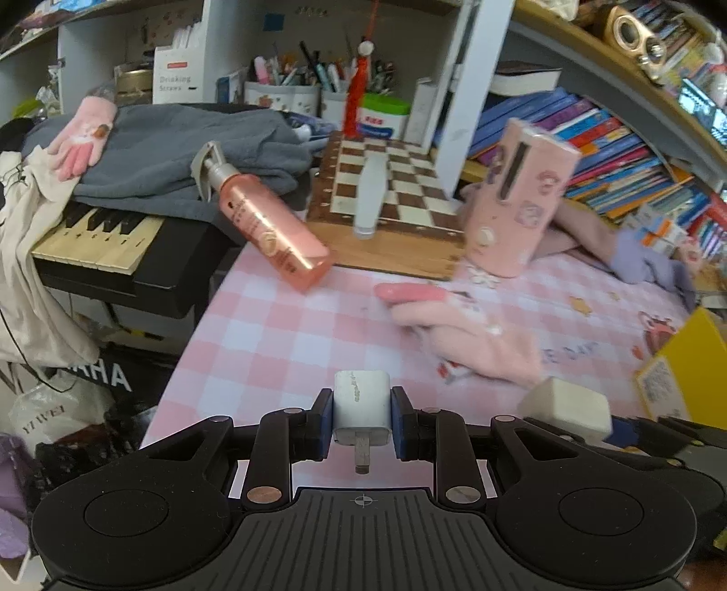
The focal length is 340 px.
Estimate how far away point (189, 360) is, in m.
0.207
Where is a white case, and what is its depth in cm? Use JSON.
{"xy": [370, 200], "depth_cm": 28.6}
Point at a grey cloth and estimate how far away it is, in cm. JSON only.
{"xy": [181, 150], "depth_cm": 28.7}
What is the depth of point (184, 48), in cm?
38.8
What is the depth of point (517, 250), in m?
0.322
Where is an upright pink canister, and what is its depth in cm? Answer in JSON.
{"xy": [518, 195], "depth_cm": 28.1}
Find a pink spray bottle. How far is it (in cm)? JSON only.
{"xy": [268, 232], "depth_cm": 24.4}
